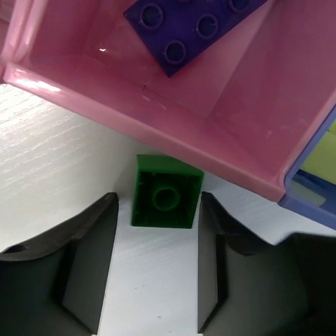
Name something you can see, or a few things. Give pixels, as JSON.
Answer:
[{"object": "pink plastic bin", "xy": [146, 91]}]

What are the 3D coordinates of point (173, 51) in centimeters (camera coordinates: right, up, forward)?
(0.3, 5.0, 11.9)

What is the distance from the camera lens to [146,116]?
0.074 m

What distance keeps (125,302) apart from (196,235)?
6.9 centimetres

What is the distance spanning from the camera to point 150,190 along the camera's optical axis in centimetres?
12.9

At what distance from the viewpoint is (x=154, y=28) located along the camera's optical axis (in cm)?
11.3

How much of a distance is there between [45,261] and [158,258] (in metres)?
0.114

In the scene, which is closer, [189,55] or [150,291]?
[189,55]

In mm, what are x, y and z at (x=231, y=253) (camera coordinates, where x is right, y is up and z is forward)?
(17, -23, 74)

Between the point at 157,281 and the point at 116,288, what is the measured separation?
27 mm

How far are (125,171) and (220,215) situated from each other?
6.1cm

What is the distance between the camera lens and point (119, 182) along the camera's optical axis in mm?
149

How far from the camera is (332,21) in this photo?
0.085 metres

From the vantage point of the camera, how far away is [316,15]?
0.304ft

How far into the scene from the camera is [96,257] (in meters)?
0.107

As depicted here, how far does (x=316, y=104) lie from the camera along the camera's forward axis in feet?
0.255

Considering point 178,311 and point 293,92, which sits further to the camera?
point 178,311

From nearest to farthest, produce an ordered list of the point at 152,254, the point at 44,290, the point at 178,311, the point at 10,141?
the point at 44,290
the point at 10,141
the point at 152,254
the point at 178,311
